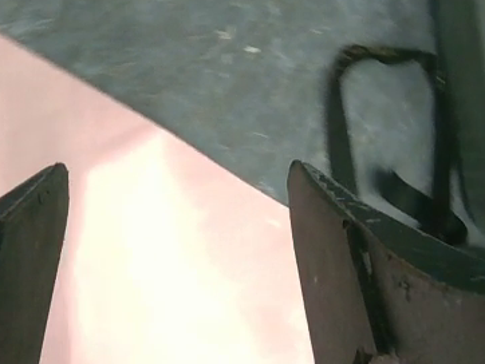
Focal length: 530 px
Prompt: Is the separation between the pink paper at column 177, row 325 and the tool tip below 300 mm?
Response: Yes.

